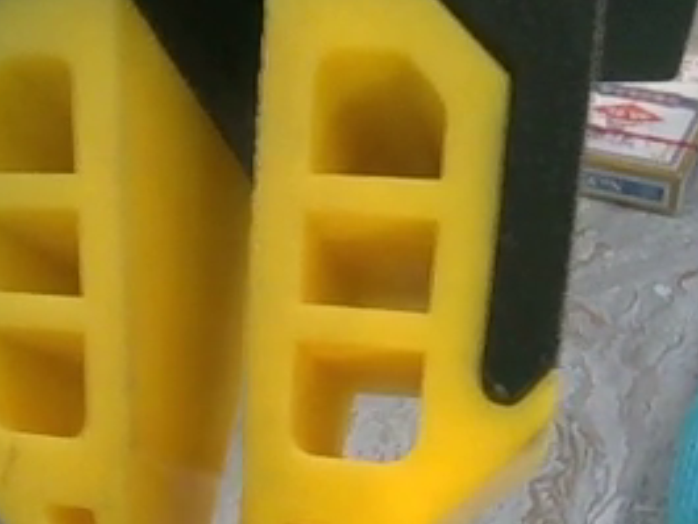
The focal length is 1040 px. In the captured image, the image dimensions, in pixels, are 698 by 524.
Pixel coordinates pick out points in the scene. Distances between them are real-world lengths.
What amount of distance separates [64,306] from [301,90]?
0.028 metres

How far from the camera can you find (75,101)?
3.47 inches

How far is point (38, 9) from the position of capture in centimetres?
8.8

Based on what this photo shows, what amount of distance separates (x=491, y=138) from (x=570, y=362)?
10.71 inches

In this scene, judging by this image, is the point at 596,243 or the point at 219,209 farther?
the point at 596,243

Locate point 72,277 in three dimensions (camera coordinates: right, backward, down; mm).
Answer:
(-27, -98, 1)

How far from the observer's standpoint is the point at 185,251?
104mm

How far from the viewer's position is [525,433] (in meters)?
0.084

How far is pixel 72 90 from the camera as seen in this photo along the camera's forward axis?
0.091 meters

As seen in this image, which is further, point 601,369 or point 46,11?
point 601,369

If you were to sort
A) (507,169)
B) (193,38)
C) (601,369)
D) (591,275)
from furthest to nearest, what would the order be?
(591,275) > (601,369) > (193,38) > (507,169)

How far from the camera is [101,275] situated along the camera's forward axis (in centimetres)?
8.9

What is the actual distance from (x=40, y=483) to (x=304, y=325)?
0.094 feet

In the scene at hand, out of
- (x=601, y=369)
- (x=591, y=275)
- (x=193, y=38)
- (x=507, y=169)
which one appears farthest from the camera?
(x=591, y=275)

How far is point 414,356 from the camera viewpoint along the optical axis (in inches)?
3.37

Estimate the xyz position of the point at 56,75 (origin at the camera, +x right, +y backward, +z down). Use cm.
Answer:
(-2.6, -9.0, -1.7)

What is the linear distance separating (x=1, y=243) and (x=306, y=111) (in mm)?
31

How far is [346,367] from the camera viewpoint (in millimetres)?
90

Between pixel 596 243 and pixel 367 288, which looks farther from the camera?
pixel 596 243

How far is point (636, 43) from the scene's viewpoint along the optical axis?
129mm

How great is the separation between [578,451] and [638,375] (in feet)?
0.120

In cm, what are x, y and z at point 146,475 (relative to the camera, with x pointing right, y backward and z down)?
(-1.9, -9.2, 2.0)
